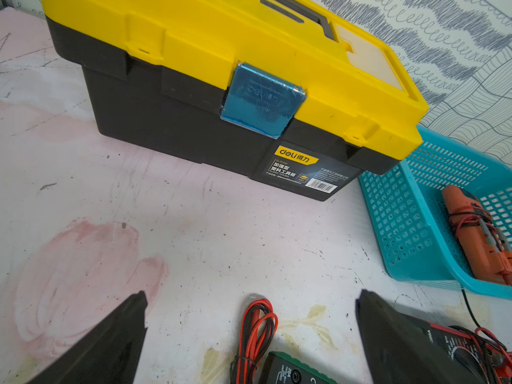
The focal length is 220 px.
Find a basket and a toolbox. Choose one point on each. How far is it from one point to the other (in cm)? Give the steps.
Basket: at (424, 256), depth: about 26.3 cm
Toolbox: at (231, 78), depth: about 19.2 cm
Gap across the image: about 27.6 cm
Depth gap = 26.3 - 19.2 = 7.1 cm
Total distance = sqrt(gap across the image^2 + depth gap^2) = sqrt(27.6^2 + 7.1^2) = 28.5 cm
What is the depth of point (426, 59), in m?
0.408
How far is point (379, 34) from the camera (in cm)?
38.0
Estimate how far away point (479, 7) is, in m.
0.348
